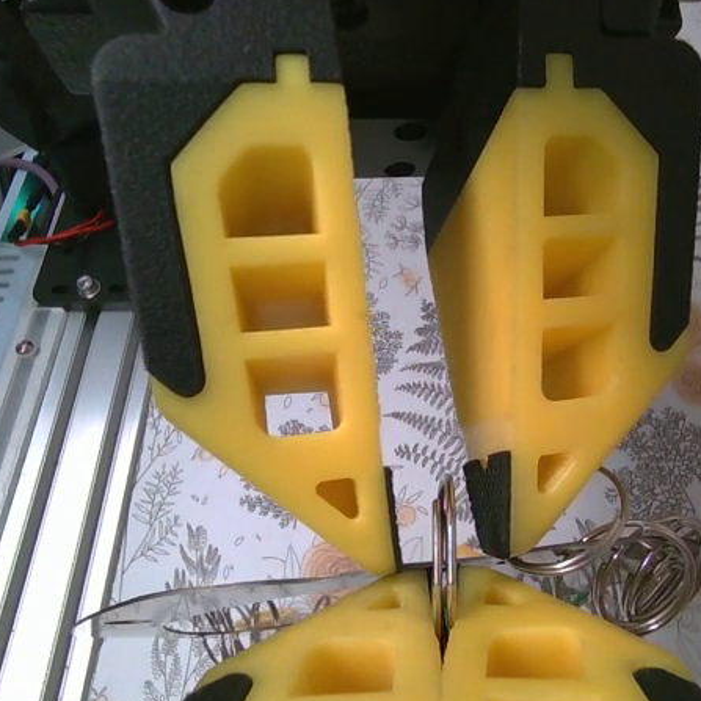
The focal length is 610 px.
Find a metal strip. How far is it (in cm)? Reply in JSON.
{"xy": [32, 670], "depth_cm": 28.2}
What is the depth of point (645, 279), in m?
0.08
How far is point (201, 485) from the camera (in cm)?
32.7
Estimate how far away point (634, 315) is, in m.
0.08
